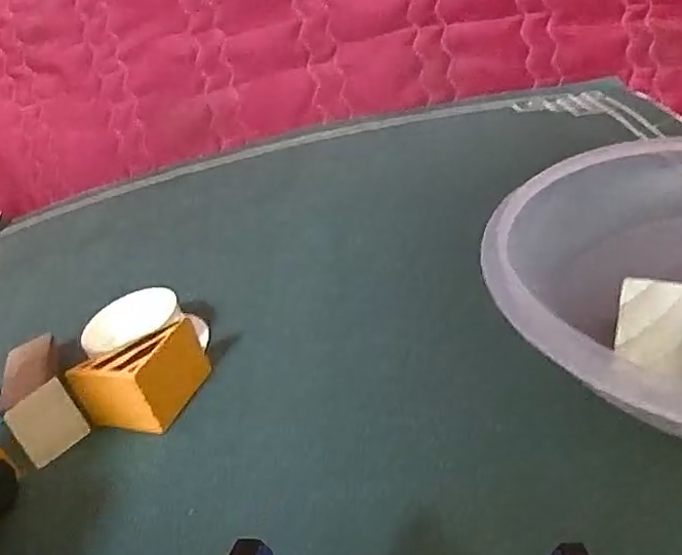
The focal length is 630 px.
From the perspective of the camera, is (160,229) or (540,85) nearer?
(160,229)

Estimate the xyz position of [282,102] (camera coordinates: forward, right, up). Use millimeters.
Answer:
(583, -57, 167)

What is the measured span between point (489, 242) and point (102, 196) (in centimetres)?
45.1

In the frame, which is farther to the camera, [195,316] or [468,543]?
[195,316]

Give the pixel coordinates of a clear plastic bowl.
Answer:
(528,268)

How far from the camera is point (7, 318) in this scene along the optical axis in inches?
15.70

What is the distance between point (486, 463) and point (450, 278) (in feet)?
0.39

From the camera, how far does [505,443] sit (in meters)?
0.19

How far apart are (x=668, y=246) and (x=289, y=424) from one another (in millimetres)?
191

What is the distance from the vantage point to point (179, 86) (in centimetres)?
57.9

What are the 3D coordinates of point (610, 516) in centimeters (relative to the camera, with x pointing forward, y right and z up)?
(15.8, 7.6, -6.6)

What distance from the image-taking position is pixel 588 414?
195 millimetres

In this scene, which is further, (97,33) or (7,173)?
(7,173)

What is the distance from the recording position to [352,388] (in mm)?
238

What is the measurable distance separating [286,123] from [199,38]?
120mm

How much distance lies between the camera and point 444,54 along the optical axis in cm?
55.7

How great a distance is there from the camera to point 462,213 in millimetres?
354

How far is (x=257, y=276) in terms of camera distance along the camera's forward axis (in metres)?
0.34
